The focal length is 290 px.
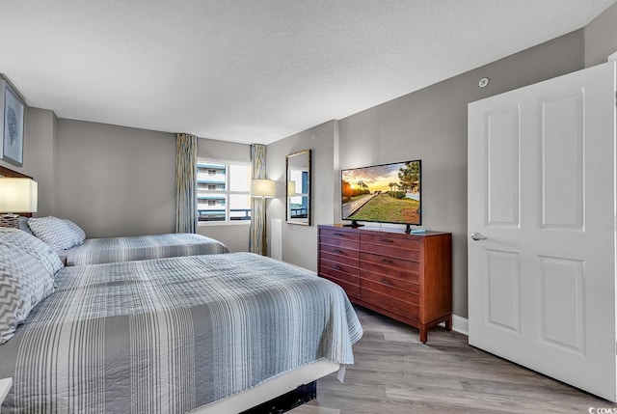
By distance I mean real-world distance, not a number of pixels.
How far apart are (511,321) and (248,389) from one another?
2.02 metres

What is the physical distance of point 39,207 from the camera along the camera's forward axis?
12.7 ft

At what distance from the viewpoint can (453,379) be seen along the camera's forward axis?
6.63ft

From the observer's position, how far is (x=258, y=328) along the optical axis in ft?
4.96

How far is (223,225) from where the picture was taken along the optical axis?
5.66m

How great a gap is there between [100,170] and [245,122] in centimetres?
241

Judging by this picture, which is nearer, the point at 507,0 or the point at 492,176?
the point at 507,0

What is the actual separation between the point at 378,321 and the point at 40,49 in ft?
12.9

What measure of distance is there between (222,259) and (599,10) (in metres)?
3.36

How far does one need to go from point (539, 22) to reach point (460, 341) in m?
2.60

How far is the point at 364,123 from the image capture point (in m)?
3.85

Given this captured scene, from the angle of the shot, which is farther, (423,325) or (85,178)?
(85,178)

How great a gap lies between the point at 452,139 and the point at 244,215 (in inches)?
167

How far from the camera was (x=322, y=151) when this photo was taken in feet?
14.8

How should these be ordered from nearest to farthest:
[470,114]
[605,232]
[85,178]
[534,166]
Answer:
1. [605,232]
2. [534,166]
3. [470,114]
4. [85,178]

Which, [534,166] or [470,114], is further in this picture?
[470,114]

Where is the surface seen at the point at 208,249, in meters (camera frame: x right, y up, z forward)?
(-1.28, -0.54, 3.66)

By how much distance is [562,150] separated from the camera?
1951 millimetres

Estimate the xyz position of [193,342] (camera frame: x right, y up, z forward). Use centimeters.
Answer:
(-54, -63, 133)

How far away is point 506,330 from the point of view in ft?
7.33

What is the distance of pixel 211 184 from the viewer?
5625mm

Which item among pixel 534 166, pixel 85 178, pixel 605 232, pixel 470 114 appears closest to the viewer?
pixel 605 232

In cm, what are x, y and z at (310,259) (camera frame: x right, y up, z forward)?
(4, -87, 478)
